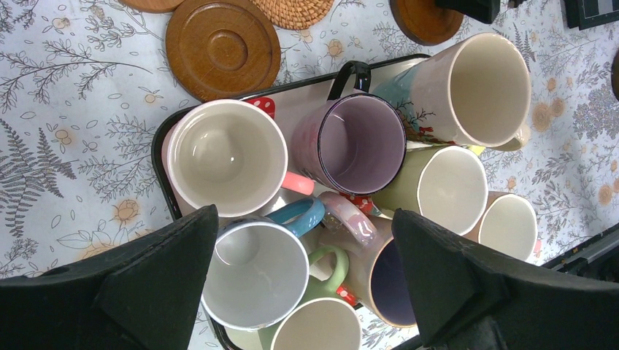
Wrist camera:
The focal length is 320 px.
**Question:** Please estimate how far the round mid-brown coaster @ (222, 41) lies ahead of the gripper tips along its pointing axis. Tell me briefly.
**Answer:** About 21.8 centimetres.

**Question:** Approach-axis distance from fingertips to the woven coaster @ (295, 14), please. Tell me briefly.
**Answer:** 26.5 centimetres along the approach axis.

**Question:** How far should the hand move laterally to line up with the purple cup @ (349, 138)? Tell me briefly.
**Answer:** For the purple cup @ (349, 138): 4.5 centimetres to the right.

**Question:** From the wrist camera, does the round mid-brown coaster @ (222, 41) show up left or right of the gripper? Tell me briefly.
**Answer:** Left for the round mid-brown coaster @ (222, 41).

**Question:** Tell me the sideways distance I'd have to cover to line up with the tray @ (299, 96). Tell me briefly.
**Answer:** For the tray @ (299, 96): 1.0 centimetres to the left.

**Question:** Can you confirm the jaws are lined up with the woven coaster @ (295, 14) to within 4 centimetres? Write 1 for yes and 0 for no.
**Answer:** 1

